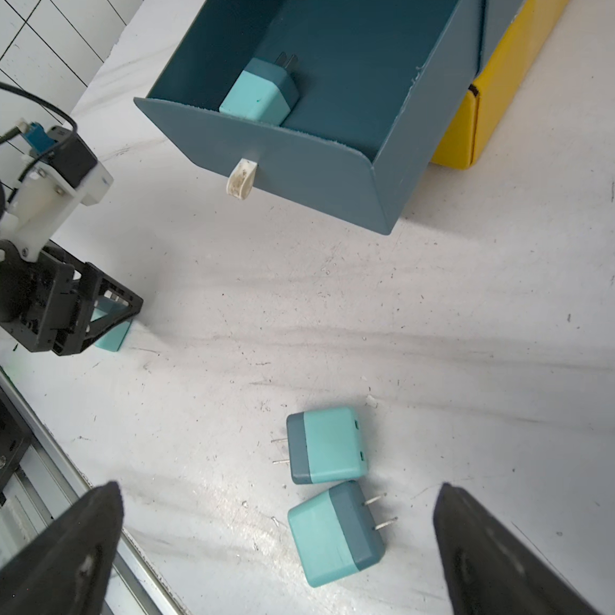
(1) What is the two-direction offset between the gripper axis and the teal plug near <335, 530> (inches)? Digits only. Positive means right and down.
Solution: (1.3, 4.5)
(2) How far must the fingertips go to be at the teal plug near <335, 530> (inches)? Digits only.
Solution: 5.4
